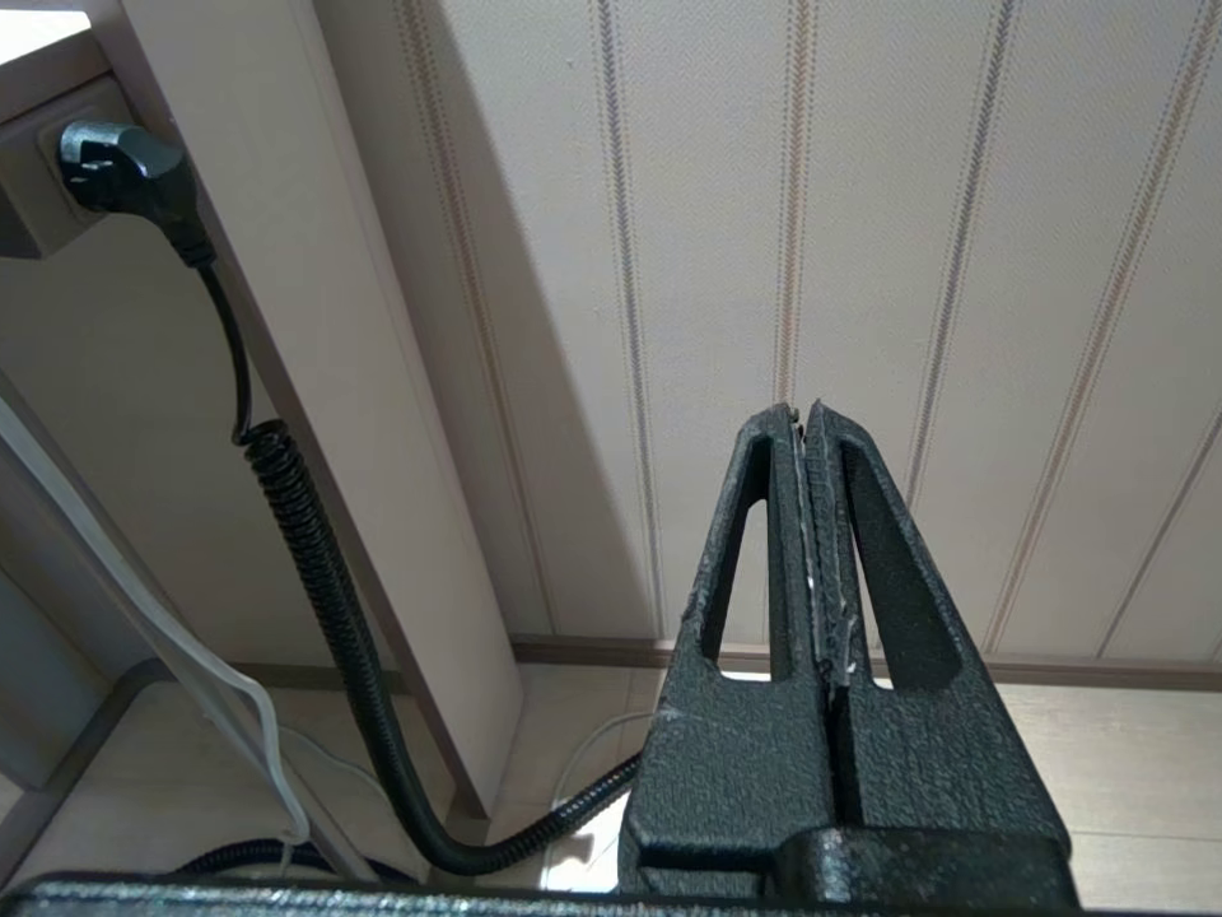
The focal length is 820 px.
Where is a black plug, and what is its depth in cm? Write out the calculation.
Location: (127, 173)
Edge pixels: (128, 213), (167, 144)
Span in pixels = sqrt((167 - 128)^2 + (213 - 144)^2) = 79 px
Real span: about 3.3 cm
Depth = focal length * real span / span in pixels = 820 * 3.3 / 79 = 34.3 cm
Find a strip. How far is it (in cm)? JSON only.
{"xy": [1174, 97], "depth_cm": 47.4}
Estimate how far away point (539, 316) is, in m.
0.633
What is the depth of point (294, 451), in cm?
45.0
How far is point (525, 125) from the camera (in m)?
0.538
